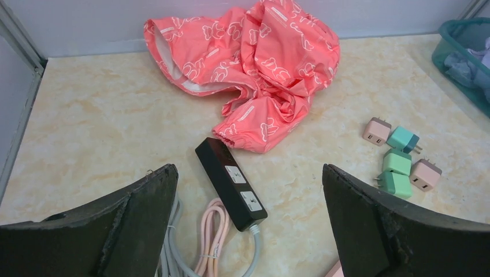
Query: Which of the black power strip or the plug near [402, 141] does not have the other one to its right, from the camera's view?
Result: The plug
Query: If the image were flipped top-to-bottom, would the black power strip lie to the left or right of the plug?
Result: Left
